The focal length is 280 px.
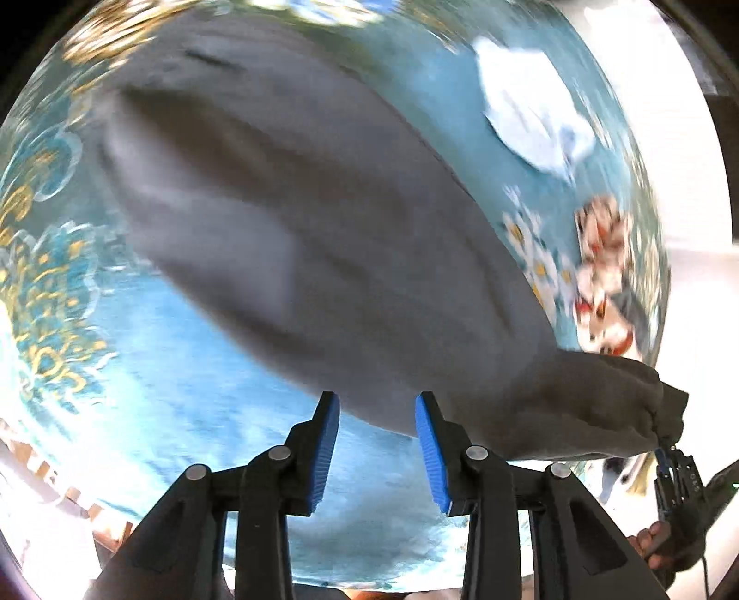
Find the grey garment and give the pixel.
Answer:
[300,231]

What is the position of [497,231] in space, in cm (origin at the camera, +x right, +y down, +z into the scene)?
(14.0, -10.5, 28.9)

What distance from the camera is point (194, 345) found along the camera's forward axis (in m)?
0.17

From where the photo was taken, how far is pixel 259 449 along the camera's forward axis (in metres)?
0.20

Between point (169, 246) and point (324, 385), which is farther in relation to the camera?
point (324, 385)

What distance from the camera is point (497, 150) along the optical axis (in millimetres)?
276

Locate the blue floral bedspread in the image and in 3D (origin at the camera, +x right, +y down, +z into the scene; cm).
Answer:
(185, 393), at (-14.1, 5.2, 17.3)

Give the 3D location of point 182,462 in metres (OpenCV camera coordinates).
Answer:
(-0.158, 0.115, 0.174)

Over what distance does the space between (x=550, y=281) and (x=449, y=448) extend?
1.180 ft

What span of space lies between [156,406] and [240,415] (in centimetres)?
7.1

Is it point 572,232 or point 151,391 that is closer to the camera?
point 151,391

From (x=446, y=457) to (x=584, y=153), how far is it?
466 mm

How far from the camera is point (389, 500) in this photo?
267mm

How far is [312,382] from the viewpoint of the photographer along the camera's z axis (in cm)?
19.0

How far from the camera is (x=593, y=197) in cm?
38.5

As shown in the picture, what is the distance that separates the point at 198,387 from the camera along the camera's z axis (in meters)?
0.18

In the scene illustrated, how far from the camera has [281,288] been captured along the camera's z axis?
0.17 meters

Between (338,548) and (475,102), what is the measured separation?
1.820 ft
